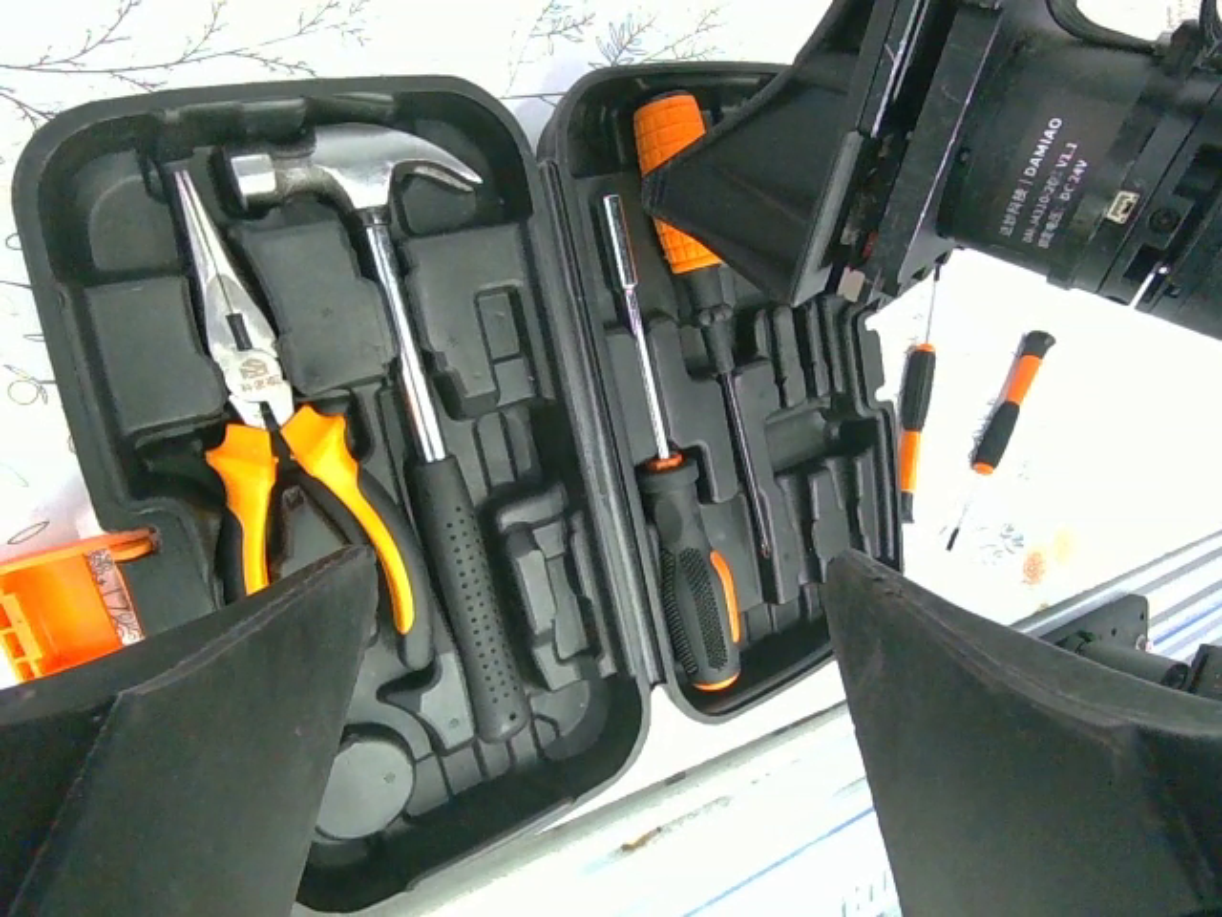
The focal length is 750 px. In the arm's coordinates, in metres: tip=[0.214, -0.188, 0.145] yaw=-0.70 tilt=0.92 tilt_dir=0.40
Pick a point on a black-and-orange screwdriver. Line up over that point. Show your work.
Black-and-orange screwdriver: pixel (684, 554)
Where the gripper would land: (423, 497)
Gap right in the image ≈ 0.099 m
Gap up in the image ≈ -0.028 m
Image right, in the arm's axes = (cos(yaw), sin(yaw)) = (cos(-0.70), sin(-0.70)) = (0.765, -0.644)
Image up, in the arm's axes = (-sin(yaw), cos(yaw)) = (0.644, 0.765)
Move = gap right × image right + gap up × image up = 0.099 × (0.765, -0.644) + (-0.028) × (0.644, 0.765) = (0.058, -0.085) m
Goal = tip + move = (0.214, -0.188) + (0.058, -0.085) = (0.272, -0.273) m
Length of the move = √(0.058² + (-0.085)²) = 0.103 m
Lined up already (within 0.02 m)? 0.103 ≥ 0.02, so no
